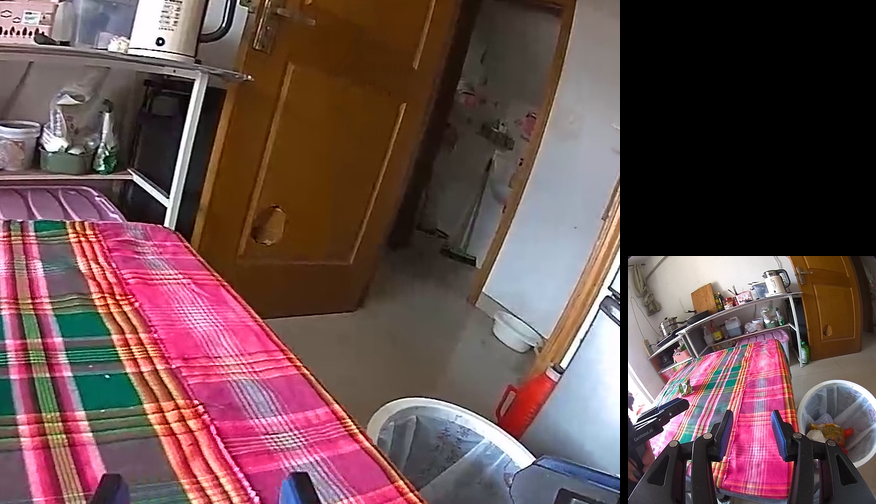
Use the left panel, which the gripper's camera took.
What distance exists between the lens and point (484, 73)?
330.1 centimetres

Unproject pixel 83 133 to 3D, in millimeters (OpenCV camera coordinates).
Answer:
(-560, -333, 1089)

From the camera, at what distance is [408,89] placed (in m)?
1.494

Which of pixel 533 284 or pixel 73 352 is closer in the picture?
pixel 73 352

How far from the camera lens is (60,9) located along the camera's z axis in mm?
878

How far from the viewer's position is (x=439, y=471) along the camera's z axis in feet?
1.523

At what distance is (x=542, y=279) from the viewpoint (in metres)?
2.327

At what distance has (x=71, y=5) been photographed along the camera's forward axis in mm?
895

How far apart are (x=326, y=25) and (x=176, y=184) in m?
0.616

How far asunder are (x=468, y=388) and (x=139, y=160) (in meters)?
1.347

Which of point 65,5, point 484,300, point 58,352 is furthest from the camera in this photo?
point 484,300

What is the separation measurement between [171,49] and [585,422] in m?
1.033

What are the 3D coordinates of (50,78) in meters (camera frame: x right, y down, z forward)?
(-0.676, -0.531, 1.110)

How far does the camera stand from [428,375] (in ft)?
5.229

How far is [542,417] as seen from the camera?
0.741 meters

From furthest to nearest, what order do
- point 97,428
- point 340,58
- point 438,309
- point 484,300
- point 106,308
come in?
point 484,300 > point 438,309 > point 340,58 > point 106,308 > point 97,428

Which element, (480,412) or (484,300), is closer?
(480,412)

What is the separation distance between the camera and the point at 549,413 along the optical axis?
0.732 m

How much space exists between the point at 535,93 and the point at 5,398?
3624 millimetres

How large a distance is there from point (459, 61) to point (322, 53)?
2.063 metres

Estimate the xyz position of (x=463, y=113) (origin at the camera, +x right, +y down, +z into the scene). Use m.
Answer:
(1.173, -1.067, 3.276)

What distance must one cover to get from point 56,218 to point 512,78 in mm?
3330

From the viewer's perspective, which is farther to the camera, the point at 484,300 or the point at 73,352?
the point at 484,300
